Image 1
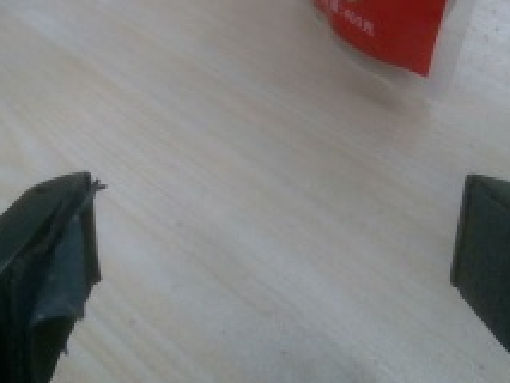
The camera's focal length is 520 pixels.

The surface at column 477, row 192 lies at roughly nine centimetres from the camera.
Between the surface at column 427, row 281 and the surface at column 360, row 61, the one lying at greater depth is the surface at column 360, row 61.
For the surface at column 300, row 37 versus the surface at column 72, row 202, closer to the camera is the surface at column 72, row 202.
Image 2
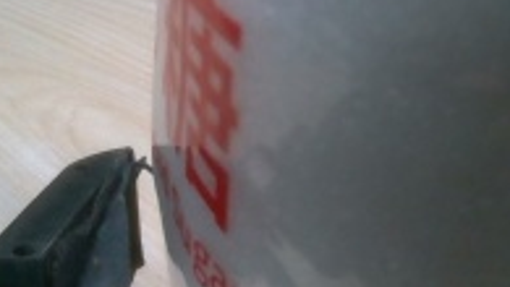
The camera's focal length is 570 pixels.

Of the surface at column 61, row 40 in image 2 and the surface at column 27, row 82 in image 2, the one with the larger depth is the surface at column 61, row 40 in image 2.
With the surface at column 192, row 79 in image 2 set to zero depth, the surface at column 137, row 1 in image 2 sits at thirty-two centimetres.
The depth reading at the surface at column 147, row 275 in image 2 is eighteen centimetres.
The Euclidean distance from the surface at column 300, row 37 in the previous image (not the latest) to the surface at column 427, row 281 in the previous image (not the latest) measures eleven centimetres.
